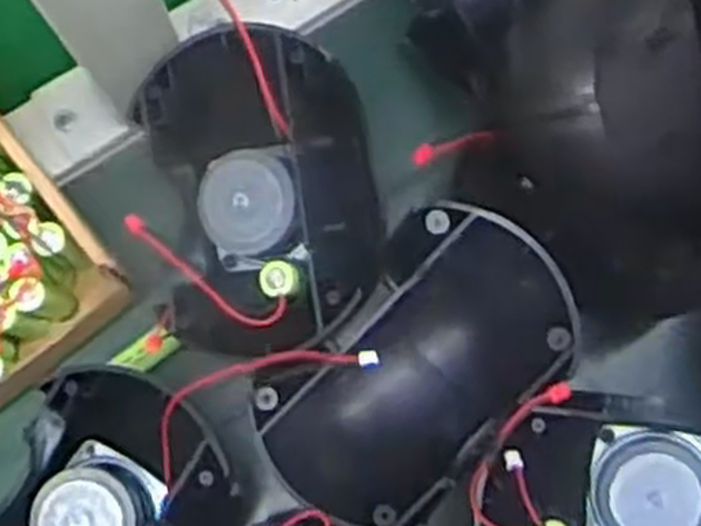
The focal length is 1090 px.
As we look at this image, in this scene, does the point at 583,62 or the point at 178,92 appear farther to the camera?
the point at 178,92

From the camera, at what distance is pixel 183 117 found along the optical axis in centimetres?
46.0

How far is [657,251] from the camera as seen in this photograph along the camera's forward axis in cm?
42.0

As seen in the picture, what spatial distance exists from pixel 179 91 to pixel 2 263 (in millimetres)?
103

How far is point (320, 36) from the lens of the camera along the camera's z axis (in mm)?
519

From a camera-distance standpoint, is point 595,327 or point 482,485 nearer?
point 482,485

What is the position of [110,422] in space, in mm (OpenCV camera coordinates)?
(-102, 68, 461)

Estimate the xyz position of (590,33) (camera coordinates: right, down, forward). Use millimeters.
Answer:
(90, -86, 407)

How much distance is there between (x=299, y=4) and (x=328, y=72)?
3.90 inches

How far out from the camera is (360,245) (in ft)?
1.479

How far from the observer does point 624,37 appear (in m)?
0.408

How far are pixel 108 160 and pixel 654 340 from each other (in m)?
0.268

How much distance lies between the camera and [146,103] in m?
0.451

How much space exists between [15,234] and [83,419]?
83 mm

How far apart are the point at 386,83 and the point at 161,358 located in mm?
170

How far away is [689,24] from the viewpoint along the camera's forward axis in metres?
0.418

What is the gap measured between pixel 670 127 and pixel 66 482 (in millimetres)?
278

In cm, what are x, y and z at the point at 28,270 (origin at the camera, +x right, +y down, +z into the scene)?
(-13.3, 0.3, 44.8)

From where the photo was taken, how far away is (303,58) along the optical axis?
1.415ft

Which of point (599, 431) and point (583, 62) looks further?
point (599, 431)

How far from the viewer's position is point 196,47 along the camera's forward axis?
446 mm
